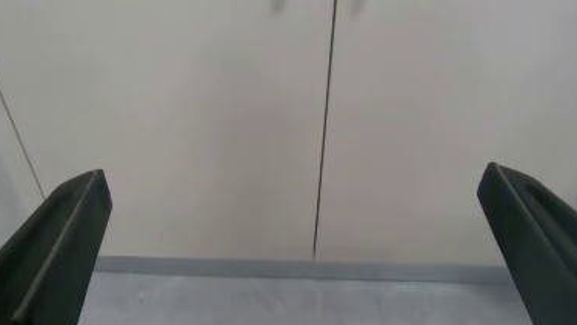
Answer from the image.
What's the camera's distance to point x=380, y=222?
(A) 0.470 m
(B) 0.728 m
B
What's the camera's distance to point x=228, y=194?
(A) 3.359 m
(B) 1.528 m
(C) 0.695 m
C
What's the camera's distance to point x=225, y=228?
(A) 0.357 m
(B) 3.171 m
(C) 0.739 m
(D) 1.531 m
C
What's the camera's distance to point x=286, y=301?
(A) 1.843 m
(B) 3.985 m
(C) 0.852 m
C
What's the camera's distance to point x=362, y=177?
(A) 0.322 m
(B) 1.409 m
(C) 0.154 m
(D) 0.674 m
D
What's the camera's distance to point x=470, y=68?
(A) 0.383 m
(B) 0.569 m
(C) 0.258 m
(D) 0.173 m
B
